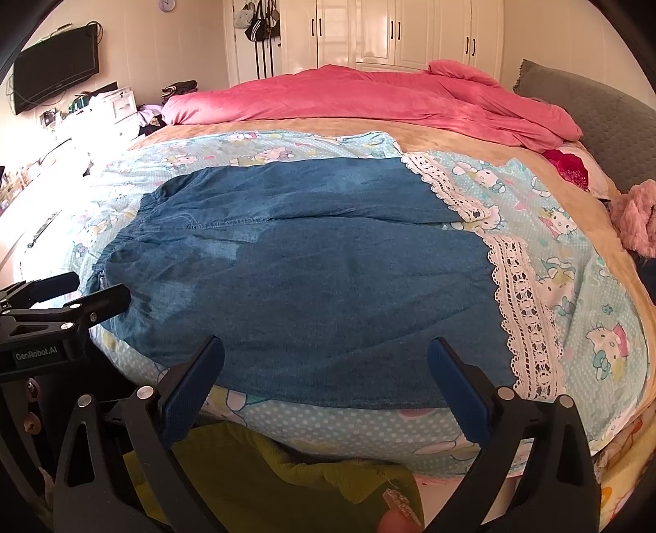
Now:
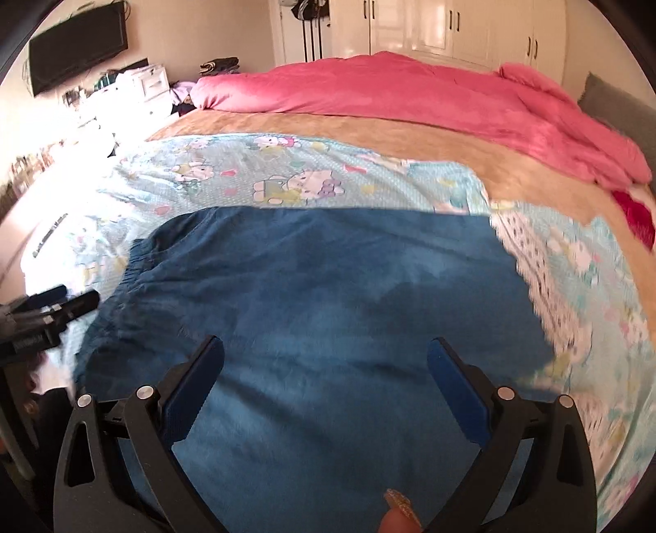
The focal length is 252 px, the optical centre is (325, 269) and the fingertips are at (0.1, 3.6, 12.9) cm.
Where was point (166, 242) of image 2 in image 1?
[169, 192]
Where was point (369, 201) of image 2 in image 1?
[311, 157]
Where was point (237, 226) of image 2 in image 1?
[223, 175]
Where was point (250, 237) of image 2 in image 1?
[232, 178]
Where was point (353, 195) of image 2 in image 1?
[301, 156]
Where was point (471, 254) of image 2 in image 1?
[385, 175]
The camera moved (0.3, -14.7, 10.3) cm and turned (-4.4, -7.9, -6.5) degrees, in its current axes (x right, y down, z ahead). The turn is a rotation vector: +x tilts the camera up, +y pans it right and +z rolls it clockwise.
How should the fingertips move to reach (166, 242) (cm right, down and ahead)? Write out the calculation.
Match in image 1: (169, 192)
Lens distortion: too large to triangulate
Depth by eye ≈ 25.3 cm
Right of the camera ≈ -18.8 cm
Down from the camera ≈ -3.2 cm
From the fingertips = (right, down, depth) - fingertips = (-18.8, -3.2, 25.3) - (0.1, 3.6, 12.9) = (-18.9, -6.8, 12.4) cm
Between the fingers? no
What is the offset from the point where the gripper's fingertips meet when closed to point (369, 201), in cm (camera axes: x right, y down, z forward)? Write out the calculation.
Match in image 1: (311, 157)
Lens distortion: too large to triangulate
Depth by eye ≈ 30.5 cm
Right of the camera ≈ 5.5 cm
Down from the camera ≈ -8.5 cm
From the fingertips = (right, down, depth) - fingertips = (5.5, -8.5, 30.5) - (0.1, 3.6, 12.9) = (5.4, -12.1, 17.6) cm
Between the fingers? no
